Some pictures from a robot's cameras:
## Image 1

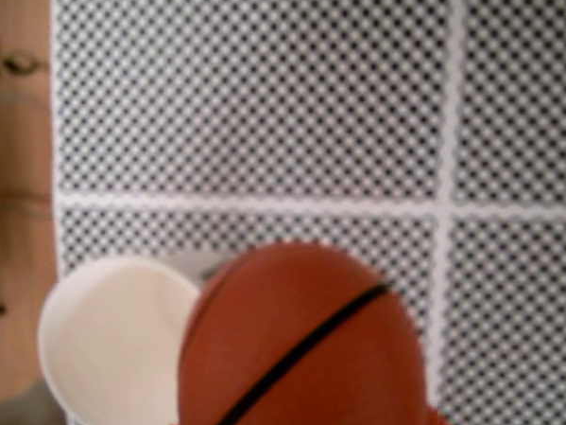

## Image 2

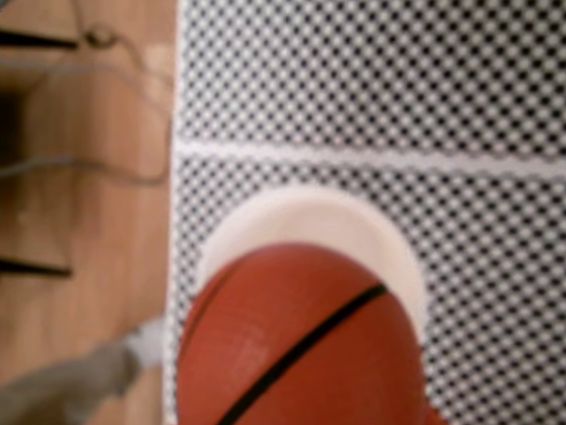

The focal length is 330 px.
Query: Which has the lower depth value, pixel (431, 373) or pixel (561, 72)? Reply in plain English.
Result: Pretty sure it's pixel (561, 72).
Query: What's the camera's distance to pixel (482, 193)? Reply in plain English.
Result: It's roughly 7.8 in from the lens.
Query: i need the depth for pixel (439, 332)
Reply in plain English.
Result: The depth is 8.4 in.
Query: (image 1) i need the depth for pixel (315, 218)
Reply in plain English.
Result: Roughly 9.3 in.
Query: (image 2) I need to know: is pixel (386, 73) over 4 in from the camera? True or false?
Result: True.
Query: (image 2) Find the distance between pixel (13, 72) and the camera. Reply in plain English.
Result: Pixel (13, 72) sits about 40.1 in away.
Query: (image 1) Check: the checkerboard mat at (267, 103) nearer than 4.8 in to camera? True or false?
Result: False.
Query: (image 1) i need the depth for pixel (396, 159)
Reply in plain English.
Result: About 8.9 in.
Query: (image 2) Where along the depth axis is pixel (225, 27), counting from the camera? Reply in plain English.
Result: It's roughly 8.6 in from the lens.
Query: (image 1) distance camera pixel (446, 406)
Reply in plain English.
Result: I'd estimate 9.4 in.
